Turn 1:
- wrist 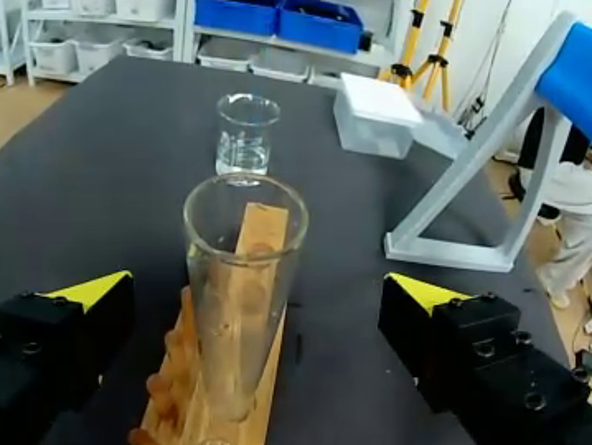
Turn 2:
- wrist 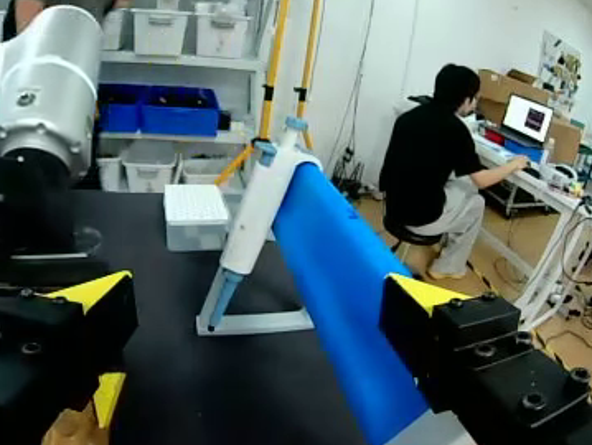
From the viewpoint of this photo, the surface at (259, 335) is 18 inches away.
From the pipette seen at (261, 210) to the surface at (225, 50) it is 63 inches.
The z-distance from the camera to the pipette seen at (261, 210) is 11 inches.
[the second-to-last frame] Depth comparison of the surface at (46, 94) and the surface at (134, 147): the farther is the surface at (46, 94).
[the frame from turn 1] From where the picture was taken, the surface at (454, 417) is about 9 inches away.
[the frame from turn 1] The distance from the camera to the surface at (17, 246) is 10 inches.
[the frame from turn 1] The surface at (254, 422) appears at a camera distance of 5 inches.
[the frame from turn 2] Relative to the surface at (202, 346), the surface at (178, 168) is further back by 61 inches.
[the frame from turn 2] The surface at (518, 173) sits 57 inches from the camera.
